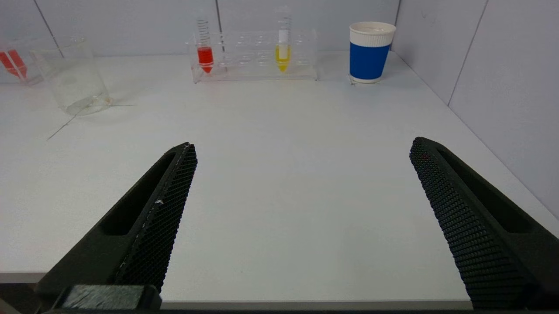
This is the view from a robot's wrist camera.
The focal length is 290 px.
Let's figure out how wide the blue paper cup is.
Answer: 6.3cm.
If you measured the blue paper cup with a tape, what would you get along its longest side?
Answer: 10.8cm.
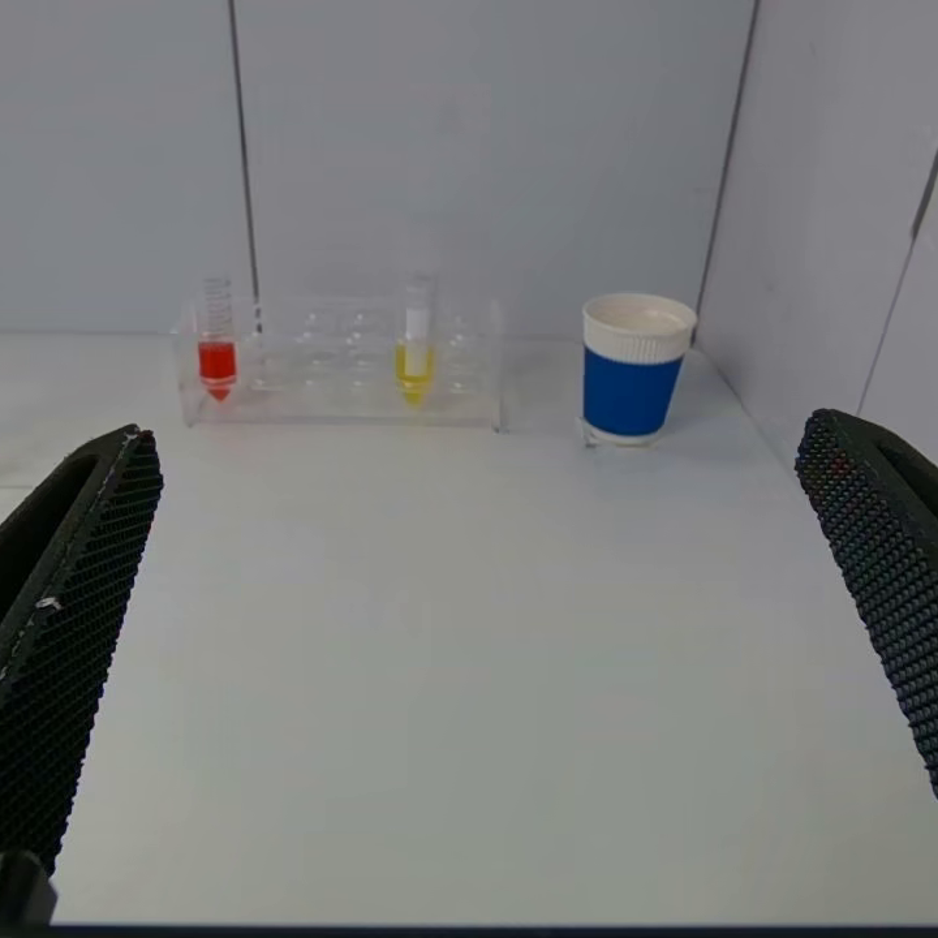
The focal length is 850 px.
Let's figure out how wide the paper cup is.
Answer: 6.3cm.
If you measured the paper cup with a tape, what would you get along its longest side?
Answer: 10.8cm.
